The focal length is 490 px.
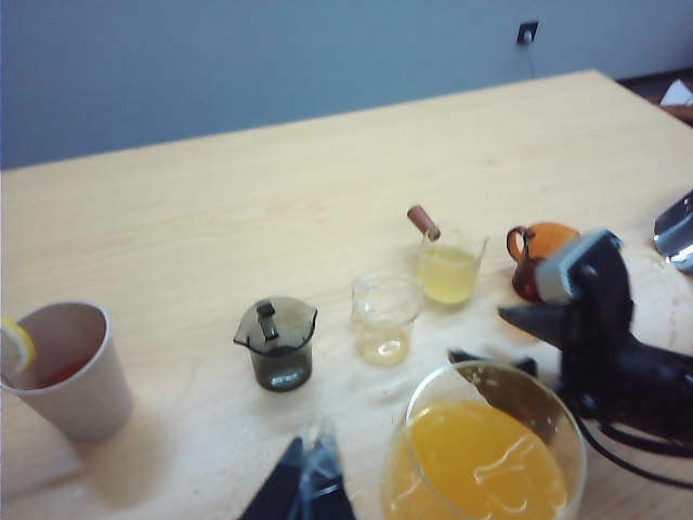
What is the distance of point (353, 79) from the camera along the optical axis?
190.6 cm

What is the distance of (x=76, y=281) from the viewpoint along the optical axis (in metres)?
0.50

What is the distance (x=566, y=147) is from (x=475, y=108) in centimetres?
15.8

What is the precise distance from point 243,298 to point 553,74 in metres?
2.33

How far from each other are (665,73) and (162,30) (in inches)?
101.57

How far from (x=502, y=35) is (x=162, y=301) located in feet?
6.72

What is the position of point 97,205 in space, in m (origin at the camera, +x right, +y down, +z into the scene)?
(-0.306, -0.067, 0.587)

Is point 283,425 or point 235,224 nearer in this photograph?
point 283,425

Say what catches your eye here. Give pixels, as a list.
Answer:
- amber-brown cup (536,254)
- dark smoky-grey cup (275,345)

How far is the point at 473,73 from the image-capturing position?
213.9cm

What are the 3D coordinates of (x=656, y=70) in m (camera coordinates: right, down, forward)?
(1.618, -1.024, 2.651)

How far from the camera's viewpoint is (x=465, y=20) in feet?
6.40

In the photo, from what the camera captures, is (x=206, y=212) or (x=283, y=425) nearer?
(x=283, y=425)

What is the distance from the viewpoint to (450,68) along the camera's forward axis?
207.4cm

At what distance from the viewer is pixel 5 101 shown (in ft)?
4.85

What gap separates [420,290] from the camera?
49.6cm

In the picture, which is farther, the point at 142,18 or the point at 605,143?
the point at 142,18

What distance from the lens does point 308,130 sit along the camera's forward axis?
0.72 m
